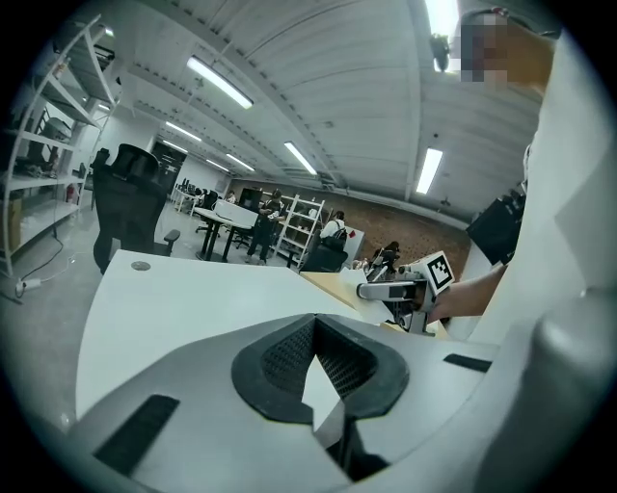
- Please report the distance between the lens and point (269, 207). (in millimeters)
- Close to 2785 millimeters.
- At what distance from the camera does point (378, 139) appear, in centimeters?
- Somewhere near 201.2 centimeters.
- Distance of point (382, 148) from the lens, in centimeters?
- It's roughly 220.1 centimeters from the lens.
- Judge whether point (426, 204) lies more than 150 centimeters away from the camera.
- yes
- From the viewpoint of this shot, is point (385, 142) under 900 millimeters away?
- no
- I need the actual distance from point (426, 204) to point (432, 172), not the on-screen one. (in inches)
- Somewhere around 74.9 inches.
